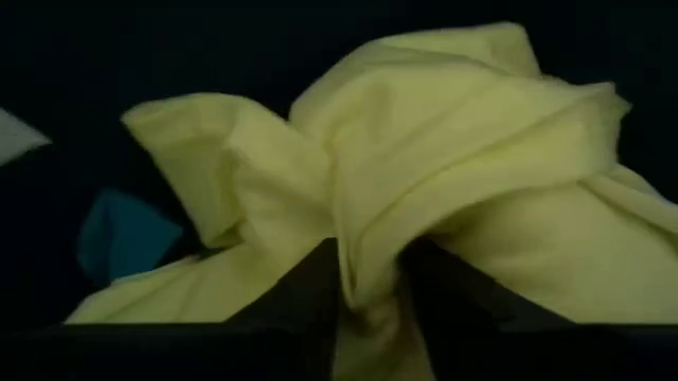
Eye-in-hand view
Prompt: Tell me the distance between the camera and pixel x=469, y=252.
(a) 32.0 centimeters (b) 17.4 centimeters (c) 9.4 centimeters
Response: (c)

Prompt: Give an estimate of the distance between pixel x=464, y=221 and pixel x=275, y=200.
(a) 10.6 centimeters (b) 5.6 centimeters (c) 20.1 centimeters (d) 38.2 centimeters
Response: (b)

Prompt: For the log: distance between pixel x=311, y=202 and pixel x=507, y=269?
(a) 5.7 centimeters (b) 3.7 centimeters
Response: (a)

